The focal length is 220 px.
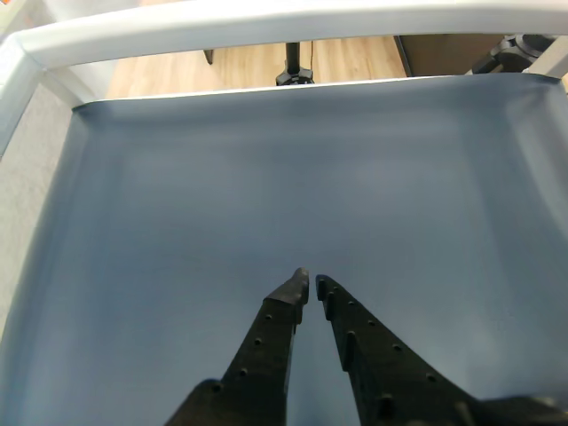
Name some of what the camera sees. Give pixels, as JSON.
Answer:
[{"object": "white frame rail", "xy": [293, 22]}]

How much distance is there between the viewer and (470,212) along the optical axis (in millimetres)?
157

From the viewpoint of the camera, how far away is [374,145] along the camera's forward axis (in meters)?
0.176

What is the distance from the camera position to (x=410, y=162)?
17.0cm
